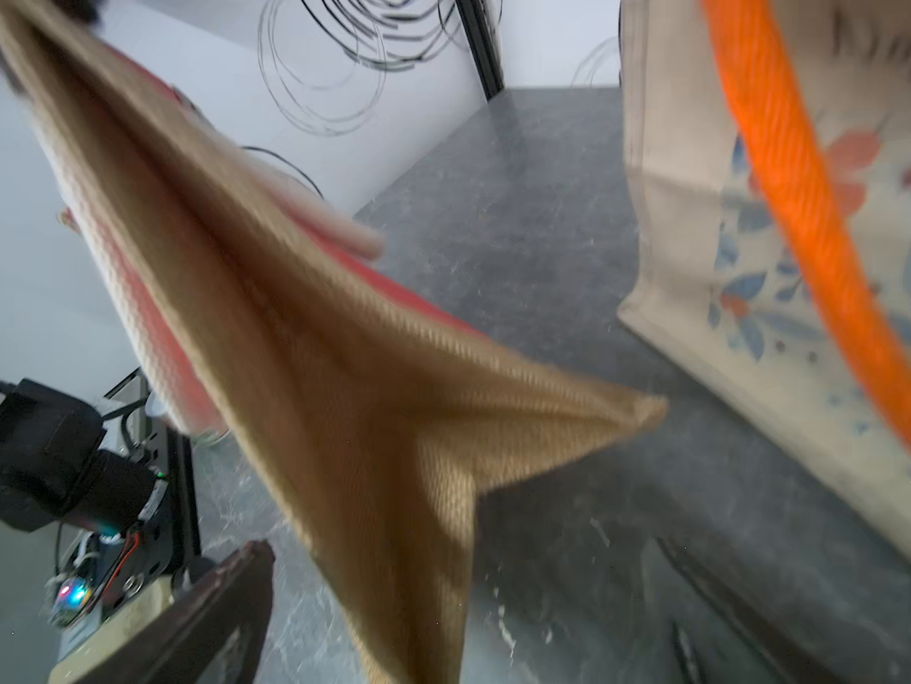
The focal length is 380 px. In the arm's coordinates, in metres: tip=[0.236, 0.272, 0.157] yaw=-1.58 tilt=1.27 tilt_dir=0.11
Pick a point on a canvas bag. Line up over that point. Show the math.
Canvas bag: at (905, 77)
Where the gripper would land: (569, 656)
Offset right in the picture ≈ 0.152 m
Offset up in the picture ≈ 0.105 m
Picture right, in the arm's axes = (cos(yaw), sin(yaw)) = (cos(-1.58), sin(-1.58)) = (-0.009, -1.000)
Picture up, in the arm's axes = (-sin(yaw), cos(yaw)) = (1.000, -0.009)
Move = offset right × picture right + offset up × picture up = 0.152 × (-0.009, -1.000) + 0.105 × (1.000, -0.009) = (0.104, -0.153) m
Goal = tip + move = (0.236, 0.272) + (0.104, -0.153) = (0.340, 0.119) m
Distance to move = √(0.104² + (-0.153)²) = 0.185 m
Lined up before moving (within 0.02 m)? 0.185 ≥ 0.02, so no
